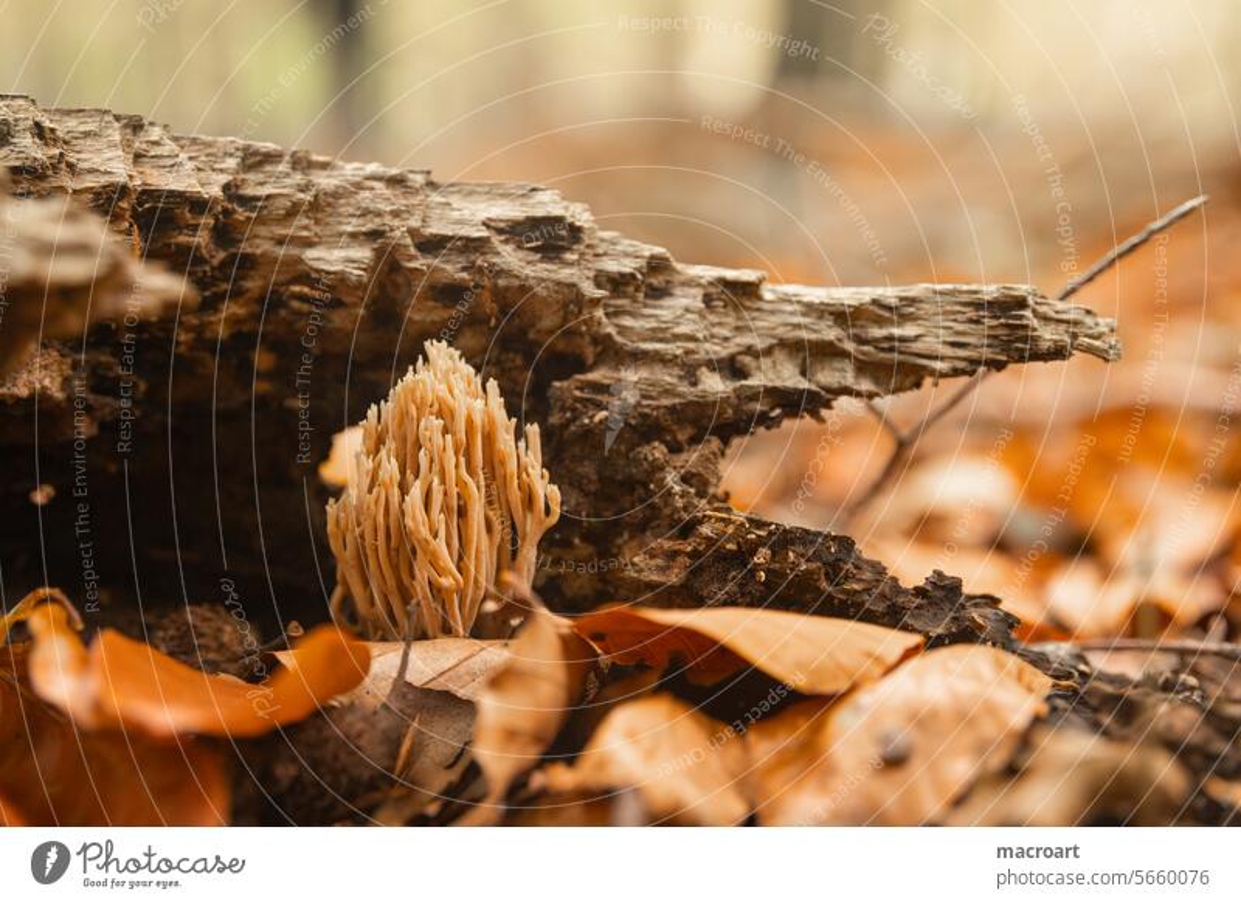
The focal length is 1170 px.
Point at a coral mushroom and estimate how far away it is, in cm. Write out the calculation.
Location: (436, 503)
Opposite edges: (396, 636), (473, 370)
Size in pixels = √((473 − 396)² + (636 − 370)²) = 277 px
True size ≈ 5.5 cm
Distance = focal length × true size ÷ size in pixels = 1170 × 5.5 ÷ 277 = 23.2 cm
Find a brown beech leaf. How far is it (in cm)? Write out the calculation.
Location: (750, 643)
Opposite edges: (576, 627), (914, 652)
Size in pixels = √((914 − 576)² + (652 − 627)²) = 339 px
True size ≈ 6.1 cm
Distance = focal length × true size ÷ size in pixels = 1170 × 6.1 ÷ 339 = 21.1 cm
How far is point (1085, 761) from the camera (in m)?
0.201
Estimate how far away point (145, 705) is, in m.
0.195
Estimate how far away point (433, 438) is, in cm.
22.7
